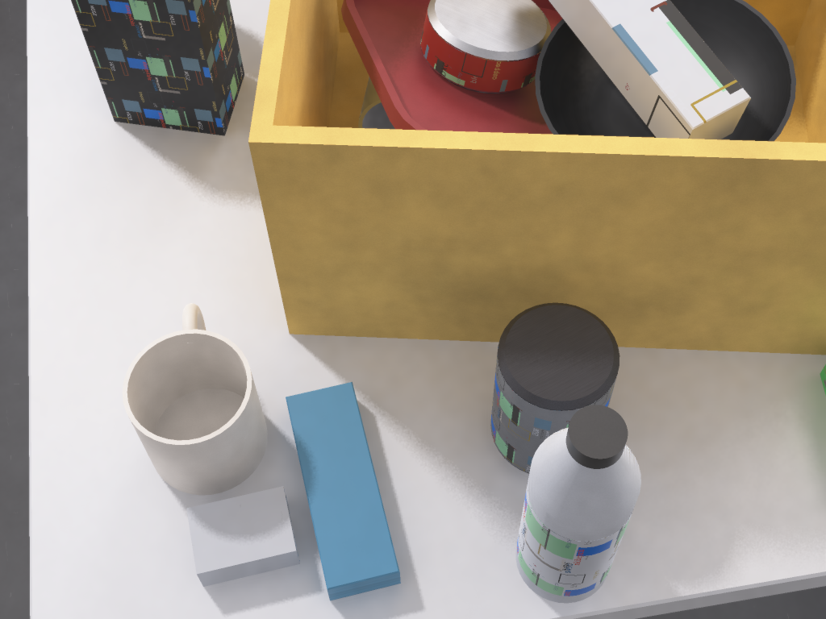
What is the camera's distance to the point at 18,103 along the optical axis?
84.76 inches

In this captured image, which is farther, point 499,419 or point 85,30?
point 85,30

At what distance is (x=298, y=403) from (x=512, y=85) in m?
0.26

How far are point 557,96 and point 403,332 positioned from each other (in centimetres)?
19.6

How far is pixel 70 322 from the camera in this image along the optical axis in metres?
0.87

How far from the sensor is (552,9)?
3.021 feet

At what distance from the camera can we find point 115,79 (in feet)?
3.00

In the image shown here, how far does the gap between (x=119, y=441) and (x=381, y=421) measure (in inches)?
7.06

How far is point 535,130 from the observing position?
79.6cm

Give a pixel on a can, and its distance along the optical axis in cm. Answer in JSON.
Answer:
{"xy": [485, 43], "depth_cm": 78.3}

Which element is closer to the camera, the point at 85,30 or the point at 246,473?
the point at 246,473

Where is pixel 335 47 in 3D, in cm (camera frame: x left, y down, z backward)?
(6.3, -21.2, -97.2)

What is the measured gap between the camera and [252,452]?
2.586 ft

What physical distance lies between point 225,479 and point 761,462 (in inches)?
14.04

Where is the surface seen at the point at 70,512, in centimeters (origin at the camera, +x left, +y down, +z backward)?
(22.7, 13.4, -79.5)

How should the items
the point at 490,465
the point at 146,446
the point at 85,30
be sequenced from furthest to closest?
the point at 85,30 > the point at 490,465 > the point at 146,446

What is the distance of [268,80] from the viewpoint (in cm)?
69.3

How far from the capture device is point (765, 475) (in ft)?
2.62
